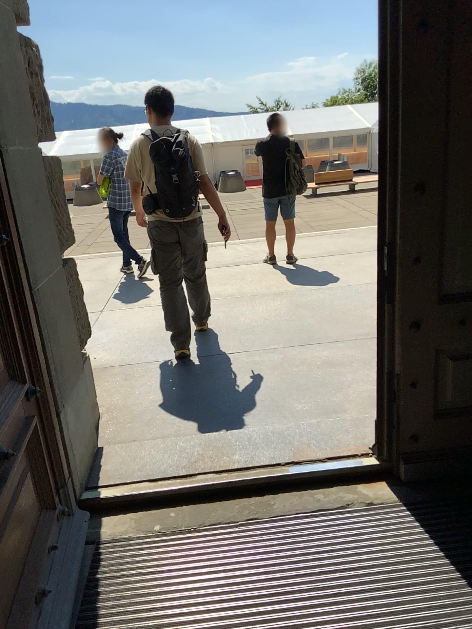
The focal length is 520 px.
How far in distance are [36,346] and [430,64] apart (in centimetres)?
163

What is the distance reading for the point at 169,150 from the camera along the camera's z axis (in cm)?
324

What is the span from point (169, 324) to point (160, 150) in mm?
1153

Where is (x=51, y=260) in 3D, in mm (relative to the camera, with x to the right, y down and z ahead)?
(-760, -195, 2162)

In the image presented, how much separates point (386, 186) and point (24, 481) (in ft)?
5.15

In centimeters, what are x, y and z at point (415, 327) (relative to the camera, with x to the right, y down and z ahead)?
(71, 8, 205)

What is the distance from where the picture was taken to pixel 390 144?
6.04ft

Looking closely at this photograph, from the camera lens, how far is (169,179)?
3.31 meters

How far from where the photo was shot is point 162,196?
11.1 feet

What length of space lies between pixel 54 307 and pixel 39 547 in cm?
91

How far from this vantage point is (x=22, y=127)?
6.25ft

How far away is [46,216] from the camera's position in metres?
2.19

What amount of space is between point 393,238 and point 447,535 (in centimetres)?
111

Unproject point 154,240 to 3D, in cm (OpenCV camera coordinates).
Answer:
(-56, -47, 363)

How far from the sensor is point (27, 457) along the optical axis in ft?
5.51

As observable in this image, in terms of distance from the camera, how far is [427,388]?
6.98 feet

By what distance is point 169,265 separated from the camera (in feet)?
11.8
